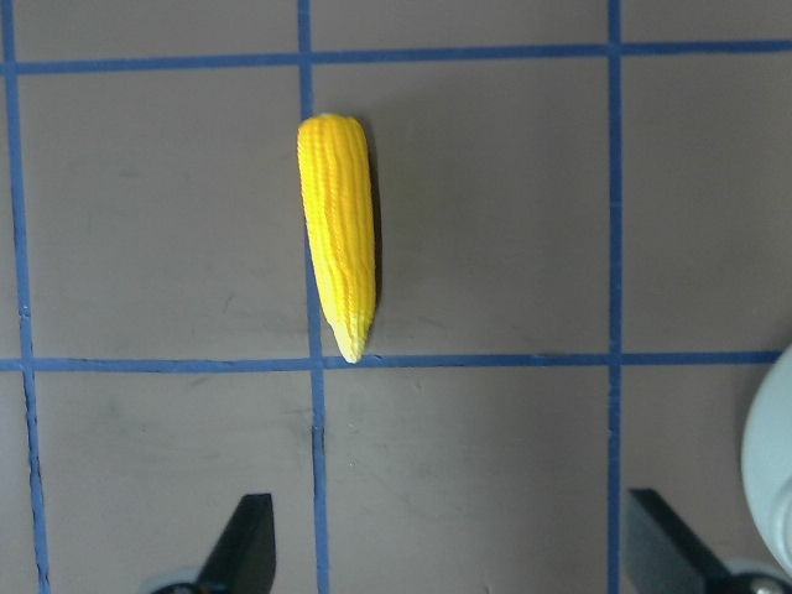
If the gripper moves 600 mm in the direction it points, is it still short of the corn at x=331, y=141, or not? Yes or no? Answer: No
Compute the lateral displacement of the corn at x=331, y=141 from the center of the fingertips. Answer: Left 0.062 m
